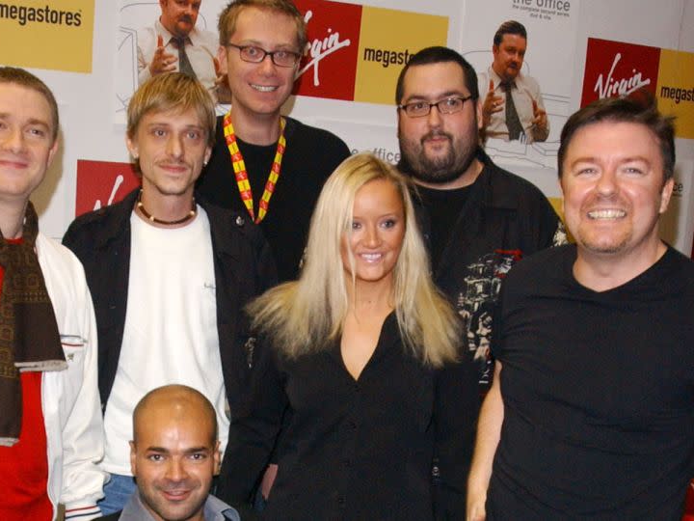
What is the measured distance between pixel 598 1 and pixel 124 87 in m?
2.81

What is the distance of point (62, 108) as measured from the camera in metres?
4.32

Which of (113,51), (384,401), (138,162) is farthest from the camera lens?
(113,51)

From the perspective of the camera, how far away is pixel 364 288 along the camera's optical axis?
3.11 m

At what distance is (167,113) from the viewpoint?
3.26 metres

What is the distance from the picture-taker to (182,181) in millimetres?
3218

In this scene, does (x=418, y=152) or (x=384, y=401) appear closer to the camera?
(x=384, y=401)

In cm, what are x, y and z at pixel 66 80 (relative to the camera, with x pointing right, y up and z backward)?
(-135, 87, -430)

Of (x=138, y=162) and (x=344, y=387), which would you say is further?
(x=138, y=162)

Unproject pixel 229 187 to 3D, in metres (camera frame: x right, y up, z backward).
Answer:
(-0.49, 0.30, -3.74)

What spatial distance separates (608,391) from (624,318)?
200 millimetres

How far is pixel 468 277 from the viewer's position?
350cm

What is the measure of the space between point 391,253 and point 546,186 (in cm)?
255

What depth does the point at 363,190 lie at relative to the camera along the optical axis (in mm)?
3072

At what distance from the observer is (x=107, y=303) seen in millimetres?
3206

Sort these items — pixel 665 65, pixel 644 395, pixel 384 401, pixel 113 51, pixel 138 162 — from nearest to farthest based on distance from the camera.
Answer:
pixel 644 395
pixel 384 401
pixel 138 162
pixel 113 51
pixel 665 65

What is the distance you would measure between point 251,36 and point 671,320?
212cm

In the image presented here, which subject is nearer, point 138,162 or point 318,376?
point 318,376

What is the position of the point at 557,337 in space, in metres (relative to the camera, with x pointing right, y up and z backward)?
(0.59, -0.22, -2.56)

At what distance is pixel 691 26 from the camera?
5.61 metres

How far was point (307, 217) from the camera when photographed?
12.7 ft

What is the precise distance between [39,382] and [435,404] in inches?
50.0

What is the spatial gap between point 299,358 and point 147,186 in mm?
895
